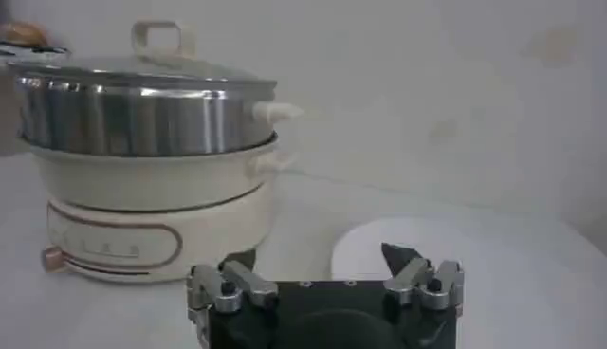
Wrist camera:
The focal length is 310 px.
How far away does pixel 147,293 sit from the point where this was shot? In mm, please.
333 mm
Kindly provide the distance between the plate near 494,247 and the steamer near 142,119. In mm, please.
508 mm
The steamer near 142,119 and the plate near 494,247: which of them is farther from the lens?
the plate
Which has the larger distance to the camera, pixel 479,164 or pixel 505,256?
pixel 479,164
Find which of pixel 328,175 and pixel 511,291 lies farther from the camera.
pixel 328,175
Could you work out the distance between pixel 559,317 and pixel 511,291? In mm, please.
48 mm
